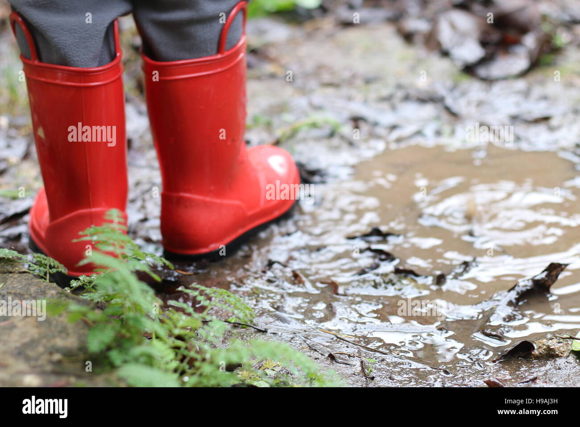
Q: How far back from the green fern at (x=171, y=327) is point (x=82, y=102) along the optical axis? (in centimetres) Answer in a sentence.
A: The depth of point (x=82, y=102) exceeds that of the green fern at (x=171, y=327) by 13.3 centimetres.
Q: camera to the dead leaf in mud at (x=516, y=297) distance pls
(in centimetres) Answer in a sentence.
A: The camera is separated from the dead leaf in mud at (x=516, y=297) by 78.4 centimetres.
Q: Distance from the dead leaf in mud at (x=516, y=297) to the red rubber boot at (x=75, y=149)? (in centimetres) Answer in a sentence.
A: The distance separating the red rubber boot at (x=75, y=149) and the dead leaf in mud at (x=516, y=297) is roughly 43.2 centimetres.
